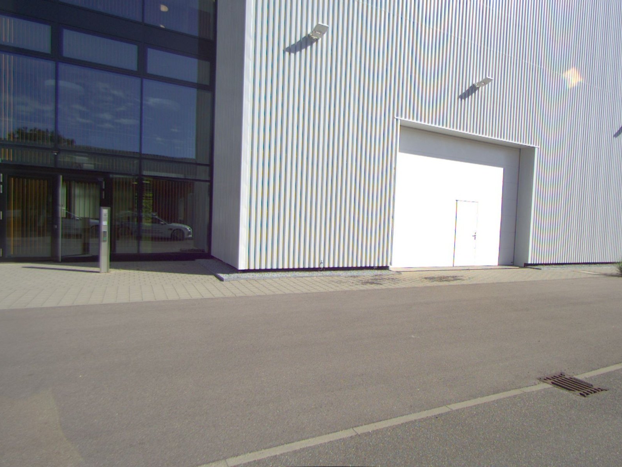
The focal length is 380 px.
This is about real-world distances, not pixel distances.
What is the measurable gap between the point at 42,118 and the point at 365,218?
9.35 m

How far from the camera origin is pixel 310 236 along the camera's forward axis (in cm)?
1027

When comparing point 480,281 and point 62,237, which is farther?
point 62,237

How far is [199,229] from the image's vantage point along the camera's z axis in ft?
42.1

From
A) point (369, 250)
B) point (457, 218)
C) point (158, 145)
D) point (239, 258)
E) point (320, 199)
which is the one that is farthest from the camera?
point (457, 218)

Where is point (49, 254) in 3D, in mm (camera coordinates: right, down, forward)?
(-7319, 562, 11280)

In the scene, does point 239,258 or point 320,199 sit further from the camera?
point 320,199

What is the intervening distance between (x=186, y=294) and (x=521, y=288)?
770 centimetres

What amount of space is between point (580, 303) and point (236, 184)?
26.7 ft

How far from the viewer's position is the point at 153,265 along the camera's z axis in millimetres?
10562

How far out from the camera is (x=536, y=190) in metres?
14.2

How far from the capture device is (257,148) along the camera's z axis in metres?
9.57

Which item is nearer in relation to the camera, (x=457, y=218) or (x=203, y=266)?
(x=203, y=266)

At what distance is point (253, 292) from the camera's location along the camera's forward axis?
7445mm

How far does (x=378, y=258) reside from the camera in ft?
36.9

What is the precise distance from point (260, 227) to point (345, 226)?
2.45 m

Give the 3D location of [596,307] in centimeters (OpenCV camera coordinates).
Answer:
(582, 145, 743)

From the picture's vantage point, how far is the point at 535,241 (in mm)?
14264

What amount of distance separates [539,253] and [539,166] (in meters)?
3.24

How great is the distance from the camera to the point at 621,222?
1679 cm

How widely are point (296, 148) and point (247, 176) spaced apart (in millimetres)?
1492

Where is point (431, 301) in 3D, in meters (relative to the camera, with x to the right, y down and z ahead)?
(2.37, 1.29, 7.38)

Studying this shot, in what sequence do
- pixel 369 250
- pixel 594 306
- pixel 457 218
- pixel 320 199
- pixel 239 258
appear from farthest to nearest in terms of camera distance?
1. pixel 457 218
2. pixel 369 250
3. pixel 320 199
4. pixel 239 258
5. pixel 594 306
